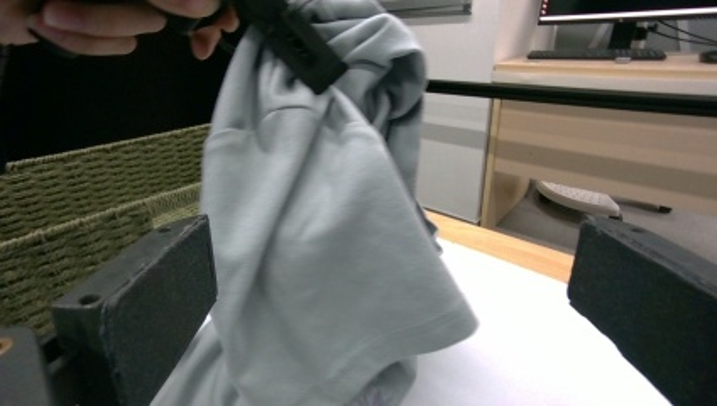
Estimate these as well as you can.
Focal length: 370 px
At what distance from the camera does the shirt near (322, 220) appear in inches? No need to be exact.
7 inches

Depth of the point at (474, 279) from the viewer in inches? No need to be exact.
16 inches

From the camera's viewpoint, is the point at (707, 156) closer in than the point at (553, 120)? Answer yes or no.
yes

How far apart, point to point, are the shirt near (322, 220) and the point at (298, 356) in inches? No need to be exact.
3 inches

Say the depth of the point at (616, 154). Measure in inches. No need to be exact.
48 inches

